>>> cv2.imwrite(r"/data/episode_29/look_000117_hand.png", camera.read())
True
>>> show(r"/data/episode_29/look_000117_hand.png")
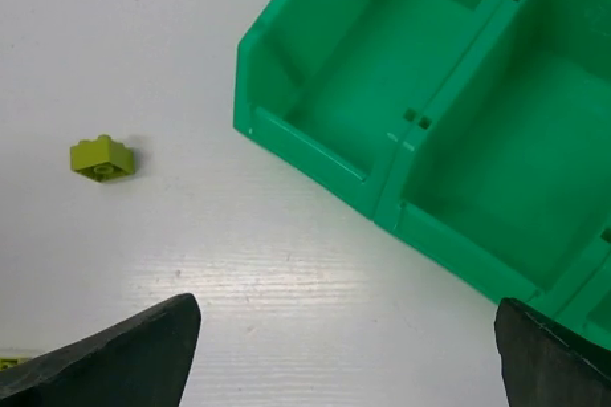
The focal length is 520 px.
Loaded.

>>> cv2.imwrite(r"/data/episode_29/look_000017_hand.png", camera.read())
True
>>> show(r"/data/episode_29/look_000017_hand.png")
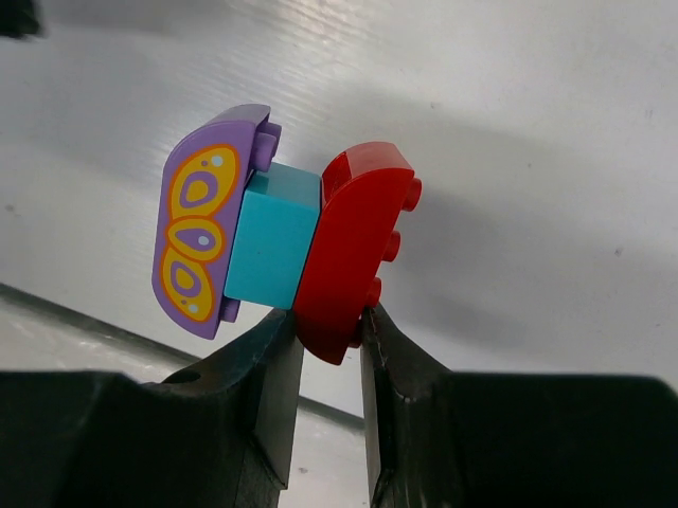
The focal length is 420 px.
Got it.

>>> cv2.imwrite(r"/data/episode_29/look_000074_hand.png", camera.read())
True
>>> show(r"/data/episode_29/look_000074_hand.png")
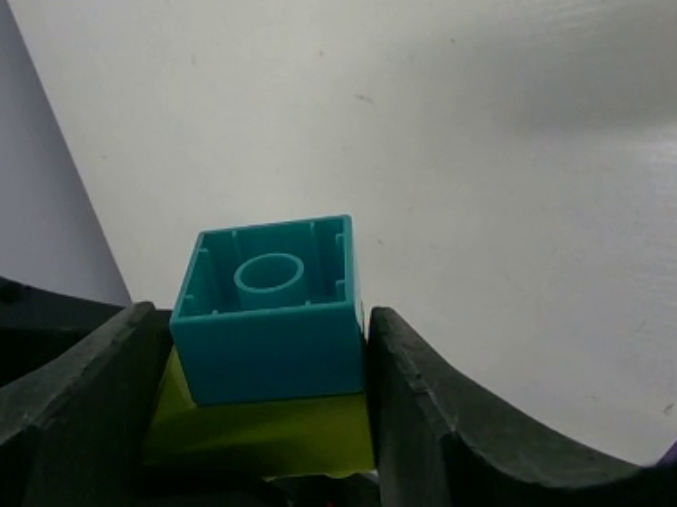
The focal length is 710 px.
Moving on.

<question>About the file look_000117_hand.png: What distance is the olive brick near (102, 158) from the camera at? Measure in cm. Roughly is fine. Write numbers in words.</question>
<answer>thirty-seven centimetres</answer>
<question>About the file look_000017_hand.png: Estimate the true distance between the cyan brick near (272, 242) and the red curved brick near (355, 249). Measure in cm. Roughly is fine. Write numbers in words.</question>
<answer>two centimetres</answer>
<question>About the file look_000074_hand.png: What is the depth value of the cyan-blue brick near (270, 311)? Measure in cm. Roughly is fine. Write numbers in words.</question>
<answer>twelve centimetres</answer>
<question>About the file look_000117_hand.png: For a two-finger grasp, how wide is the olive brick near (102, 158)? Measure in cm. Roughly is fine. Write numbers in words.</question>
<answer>five centimetres</answer>
